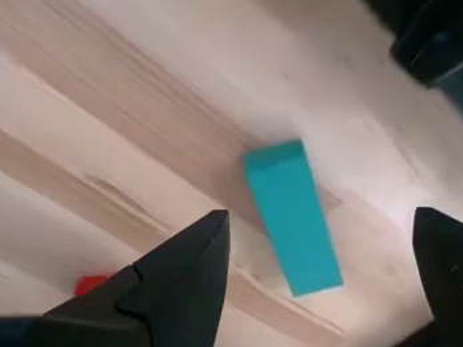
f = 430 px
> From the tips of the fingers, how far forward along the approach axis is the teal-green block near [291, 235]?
Looks like 59 mm.
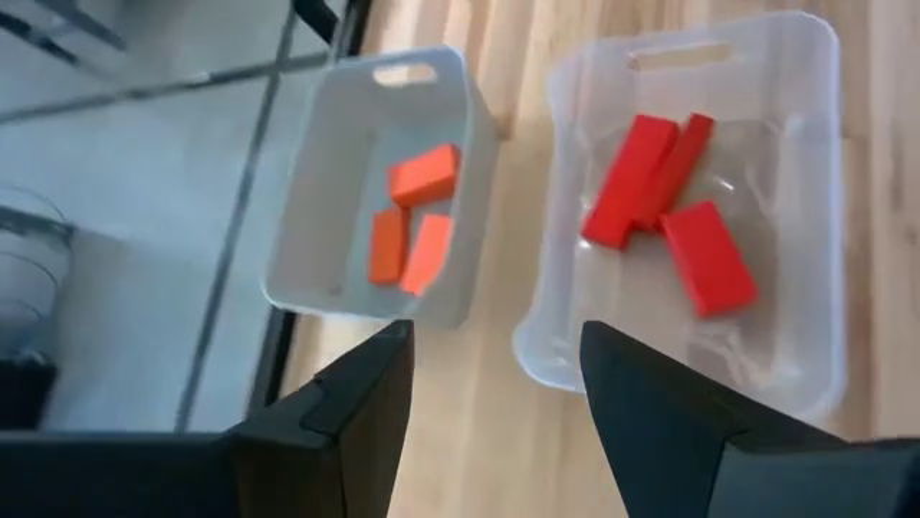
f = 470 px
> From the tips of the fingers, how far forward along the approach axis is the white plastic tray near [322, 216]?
Looks like 277 mm.
